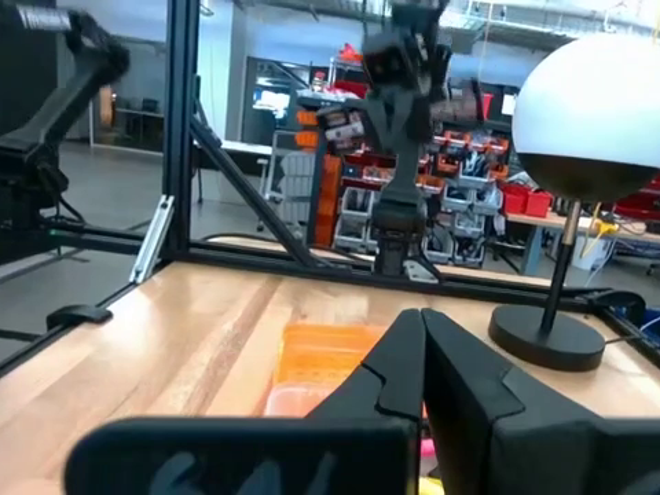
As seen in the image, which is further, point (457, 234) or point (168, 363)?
point (457, 234)

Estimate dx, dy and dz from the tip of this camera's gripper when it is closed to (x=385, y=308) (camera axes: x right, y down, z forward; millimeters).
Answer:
(62, 72, 547)

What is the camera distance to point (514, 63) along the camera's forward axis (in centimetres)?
438.2

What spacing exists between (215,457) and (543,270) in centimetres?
303.7

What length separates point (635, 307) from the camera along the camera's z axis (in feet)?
2.333

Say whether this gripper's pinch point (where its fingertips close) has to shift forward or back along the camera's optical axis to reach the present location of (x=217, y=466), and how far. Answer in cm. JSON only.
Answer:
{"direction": "back", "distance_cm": 7.1}

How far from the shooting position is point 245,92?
4.806 m

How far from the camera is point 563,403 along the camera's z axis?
0.191 feet

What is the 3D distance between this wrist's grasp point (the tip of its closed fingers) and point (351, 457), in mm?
75

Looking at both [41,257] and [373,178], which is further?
[41,257]

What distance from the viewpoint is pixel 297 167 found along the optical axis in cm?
269.0

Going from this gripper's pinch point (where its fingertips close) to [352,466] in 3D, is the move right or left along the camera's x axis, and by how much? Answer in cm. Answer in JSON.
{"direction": "left", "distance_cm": 2.0}

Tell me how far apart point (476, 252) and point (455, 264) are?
144 millimetres

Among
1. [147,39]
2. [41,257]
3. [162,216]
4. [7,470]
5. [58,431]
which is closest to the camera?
[7,470]

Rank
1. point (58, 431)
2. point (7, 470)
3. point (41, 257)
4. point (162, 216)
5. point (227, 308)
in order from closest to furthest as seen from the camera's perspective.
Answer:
point (7, 470) → point (58, 431) → point (227, 308) → point (162, 216) → point (41, 257)

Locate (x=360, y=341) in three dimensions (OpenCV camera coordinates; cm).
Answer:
(3.5, 10.3, 48.6)

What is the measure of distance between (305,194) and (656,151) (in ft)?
7.482

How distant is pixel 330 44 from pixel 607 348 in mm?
4678

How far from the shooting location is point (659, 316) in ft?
7.530

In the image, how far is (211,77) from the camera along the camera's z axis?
15.758 feet

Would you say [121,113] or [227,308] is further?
[121,113]

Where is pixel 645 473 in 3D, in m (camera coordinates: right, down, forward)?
(0.025, 0.018, 0.033)

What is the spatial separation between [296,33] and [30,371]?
4.855m

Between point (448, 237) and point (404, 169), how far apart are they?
1.668m

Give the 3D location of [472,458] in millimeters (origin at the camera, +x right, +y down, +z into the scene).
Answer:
(21, 32, 64)

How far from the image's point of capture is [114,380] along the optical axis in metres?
0.429

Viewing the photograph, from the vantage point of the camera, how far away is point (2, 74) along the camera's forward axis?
230.4 cm
